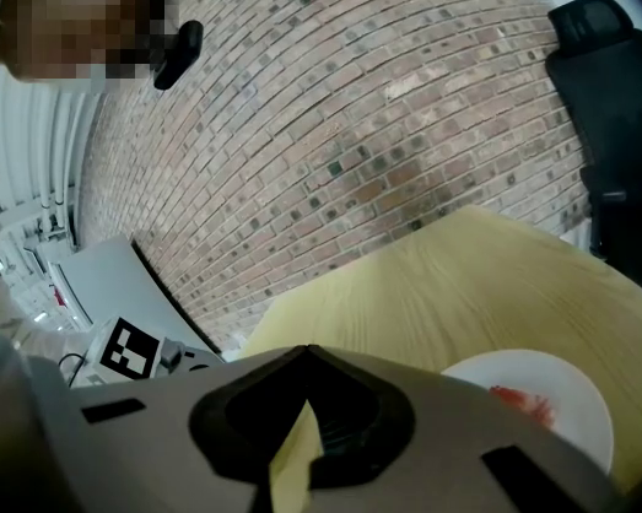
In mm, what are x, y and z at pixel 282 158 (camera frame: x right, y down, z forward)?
(-128, -339, 585)

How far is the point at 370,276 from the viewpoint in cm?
37.3

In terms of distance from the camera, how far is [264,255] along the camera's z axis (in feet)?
2.536

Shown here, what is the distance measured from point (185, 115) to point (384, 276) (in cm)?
96.8

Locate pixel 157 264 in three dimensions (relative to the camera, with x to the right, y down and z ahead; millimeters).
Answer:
(-1111, 60, 994)

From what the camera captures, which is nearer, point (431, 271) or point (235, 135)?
point (431, 271)

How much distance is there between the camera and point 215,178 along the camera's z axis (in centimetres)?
66.0

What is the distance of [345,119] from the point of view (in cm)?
49.6

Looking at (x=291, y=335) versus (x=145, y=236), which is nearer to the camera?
(x=291, y=335)

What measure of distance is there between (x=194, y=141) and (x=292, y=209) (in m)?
0.533

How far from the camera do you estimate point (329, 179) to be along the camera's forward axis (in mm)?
590

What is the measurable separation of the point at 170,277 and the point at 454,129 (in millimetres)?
1635

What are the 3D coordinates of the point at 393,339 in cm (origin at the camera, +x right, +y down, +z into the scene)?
(8.9, 10.0, 20.8)

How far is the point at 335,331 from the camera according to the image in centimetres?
28.2

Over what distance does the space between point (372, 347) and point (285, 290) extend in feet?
2.161

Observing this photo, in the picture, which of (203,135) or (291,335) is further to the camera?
(203,135)

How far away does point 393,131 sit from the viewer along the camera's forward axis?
1.594 feet

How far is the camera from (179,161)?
2.136 ft

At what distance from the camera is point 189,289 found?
3.300 feet

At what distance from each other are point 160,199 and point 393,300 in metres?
1.153

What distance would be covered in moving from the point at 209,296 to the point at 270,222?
0.666 m

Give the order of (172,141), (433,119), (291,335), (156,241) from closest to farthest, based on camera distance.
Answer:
(291,335) → (433,119) → (172,141) → (156,241)

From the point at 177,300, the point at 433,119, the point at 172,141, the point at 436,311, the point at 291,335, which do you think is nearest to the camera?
the point at 436,311
